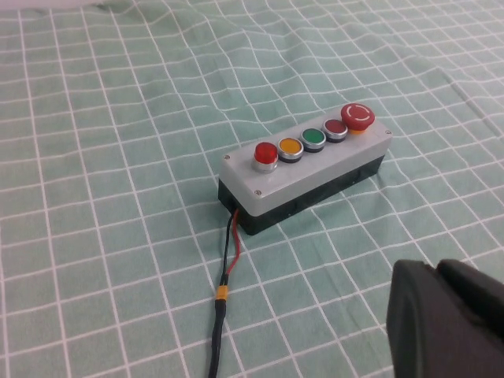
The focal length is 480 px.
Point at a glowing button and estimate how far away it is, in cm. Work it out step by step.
Location: (289, 146)
Edges: (279, 150), (302, 150)
Size in the image = 302 - 279 = 23 px
Physical size ≈ 2.5 cm
Distance from the camera = focal length · physical size / size in the image = 480 · 2.5 / 23 = 52.2 cm
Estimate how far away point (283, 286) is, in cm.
48.7
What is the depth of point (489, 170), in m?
0.622
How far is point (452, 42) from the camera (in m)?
0.833
